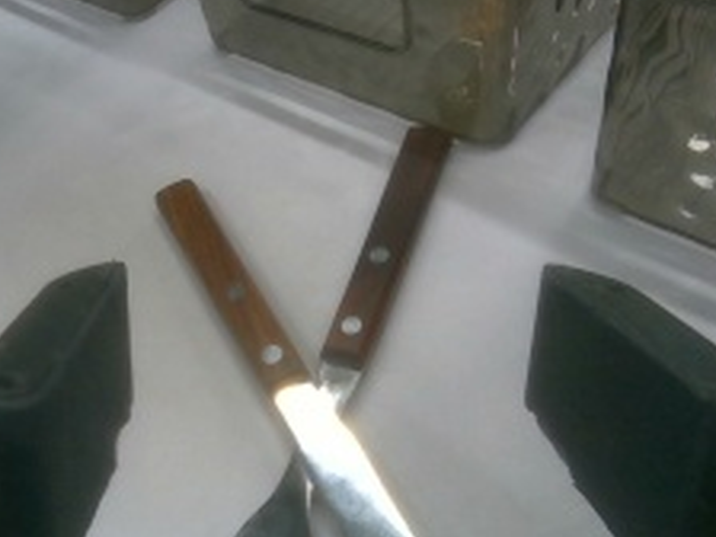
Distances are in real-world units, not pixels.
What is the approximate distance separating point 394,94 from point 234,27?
3.34 inches

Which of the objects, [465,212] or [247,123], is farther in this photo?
[247,123]

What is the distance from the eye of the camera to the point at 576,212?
0.758 ft

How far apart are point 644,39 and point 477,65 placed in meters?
0.06

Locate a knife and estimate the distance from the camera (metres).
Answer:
(270, 346), 0.199 metres

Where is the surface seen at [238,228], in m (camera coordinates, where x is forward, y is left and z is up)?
(0.243, 0.043, 0.014)

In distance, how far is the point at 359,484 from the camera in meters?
0.18

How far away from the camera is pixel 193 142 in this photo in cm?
27.6

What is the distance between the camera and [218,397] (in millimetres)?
202

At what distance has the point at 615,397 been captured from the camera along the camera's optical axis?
0.284 ft

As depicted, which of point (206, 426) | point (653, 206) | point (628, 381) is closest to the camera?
point (628, 381)

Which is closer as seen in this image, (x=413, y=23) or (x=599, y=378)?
(x=599, y=378)

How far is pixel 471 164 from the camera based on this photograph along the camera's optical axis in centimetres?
25.0

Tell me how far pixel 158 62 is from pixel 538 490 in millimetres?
247

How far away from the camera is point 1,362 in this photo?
6.9cm

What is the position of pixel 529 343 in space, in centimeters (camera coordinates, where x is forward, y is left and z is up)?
(20.3, -4.7, -2.1)

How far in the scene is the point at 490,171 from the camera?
247 mm

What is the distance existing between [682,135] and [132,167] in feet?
0.63

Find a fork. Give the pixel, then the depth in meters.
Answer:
(340,375), 0.197 meters
